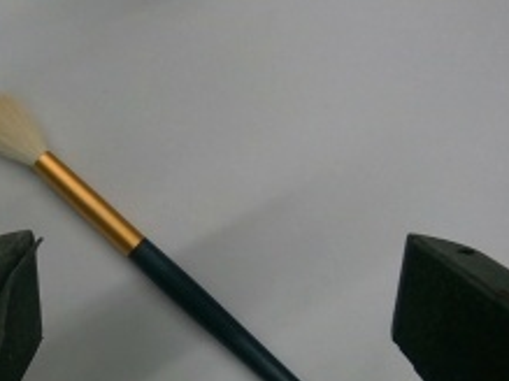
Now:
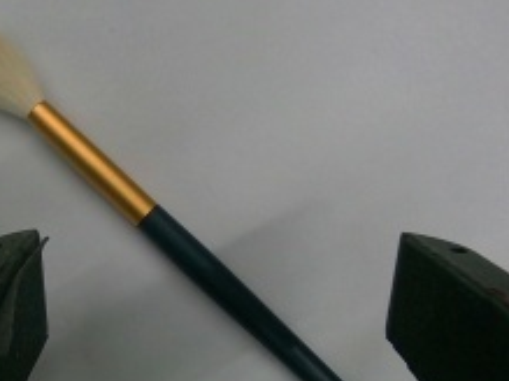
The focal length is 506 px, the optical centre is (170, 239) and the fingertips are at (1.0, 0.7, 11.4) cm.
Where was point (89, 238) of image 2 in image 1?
[86, 266]
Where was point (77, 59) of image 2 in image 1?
[76, 115]
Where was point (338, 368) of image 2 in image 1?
[298, 371]
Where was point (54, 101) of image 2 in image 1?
[56, 150]
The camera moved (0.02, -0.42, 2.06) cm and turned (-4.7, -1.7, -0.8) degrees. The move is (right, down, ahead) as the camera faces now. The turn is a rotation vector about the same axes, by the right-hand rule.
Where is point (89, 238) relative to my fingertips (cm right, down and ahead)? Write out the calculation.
Match in image 1: (86, 266)
Lens distortion: small
Corrected for the turn = (86, 266) rotated by (4.7, 1.7, 0.8) degrees = (101, 223)
Shift in y = 223 - 238 = -15 px
Pixels from centre = 223 - 239 = -16 px
Depth = (focal length × move down - pixels from centre × move ahead) / shift = (506 × (-0.42) - (-16) × 2.06) / (-15) = (-212.52 - (-32.96)) / (-15) = -179.56 / (-15) = 12.0 cm
Right of the camera = (x - centre x) × depth / focal length = (89 - 170) × 12.0 / 506 = -1.9 cm
Down from the camera = (y - centre y) × depth / focal length = (238 - 239) × 12.0 / 506 = 0.0 cm
Offset = (right, down, depth) - fingertips = (-1.9, 0.0, 12.0) - (1.0, 0.7, 11.4) = (-2.9, -0.7, 0.6) cm
Between the fingers? maybe
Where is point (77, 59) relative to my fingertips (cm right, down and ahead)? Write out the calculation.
Match in image 1: (76, 115)
Lens distortion: small, but the parallax is too slight for a reliable depth
Estimated depth ≈ 12.4 cm
Right of the camera = (x - centre x) × depth / focal length = (77 - 170) × 12.4 / 506 = -2.3 cm
Down from the camera = (y - centre y) × depth / focal length = (59 - 239) × 12.4 / 506 = -4.4 cm
Offset = (right, down, depth) - fingertips = (-2.3, -4.4, 12.4) - (1.0, 0.7, 11.4) = (-3.3, -5.1, 1.0) cm
Between the fingers? no
